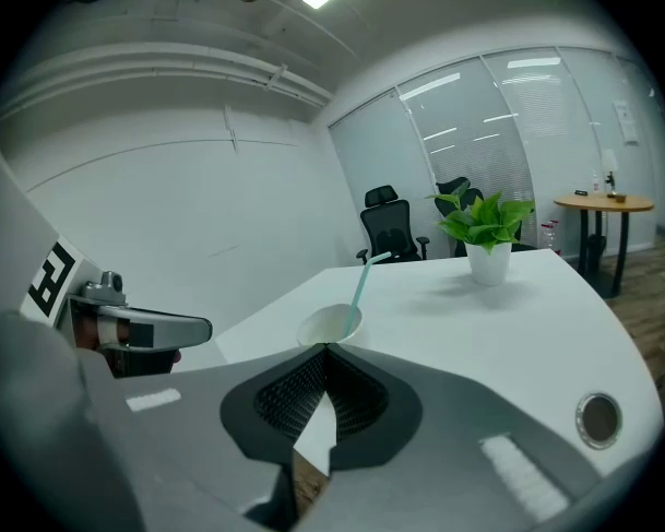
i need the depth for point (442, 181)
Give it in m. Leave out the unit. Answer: 1.50
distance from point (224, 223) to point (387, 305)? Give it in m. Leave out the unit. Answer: 1.48
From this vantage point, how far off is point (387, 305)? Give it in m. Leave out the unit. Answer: 0.37
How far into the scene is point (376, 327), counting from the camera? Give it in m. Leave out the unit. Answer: 0.31
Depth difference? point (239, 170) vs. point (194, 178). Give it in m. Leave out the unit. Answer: 0.29
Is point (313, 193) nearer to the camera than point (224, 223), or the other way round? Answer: point (224, 223)
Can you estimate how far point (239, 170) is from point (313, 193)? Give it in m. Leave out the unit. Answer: 0.95
